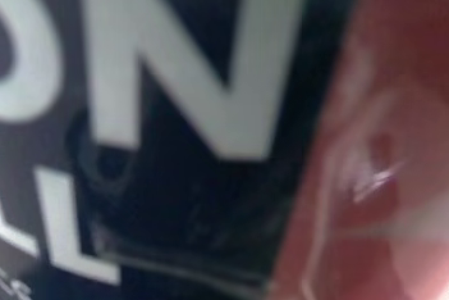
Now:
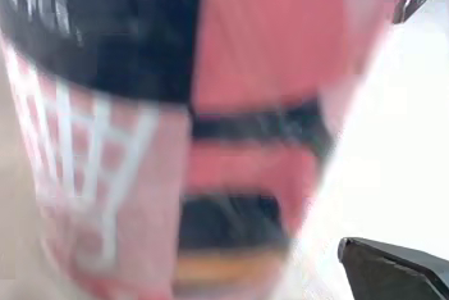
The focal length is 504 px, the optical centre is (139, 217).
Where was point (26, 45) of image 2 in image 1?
moved
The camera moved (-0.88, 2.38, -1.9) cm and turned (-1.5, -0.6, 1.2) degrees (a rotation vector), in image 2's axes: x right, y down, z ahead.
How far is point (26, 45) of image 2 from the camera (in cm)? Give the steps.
Match in image 1: it moved, so can't triangulate
Depth ≈ 6.6 cm
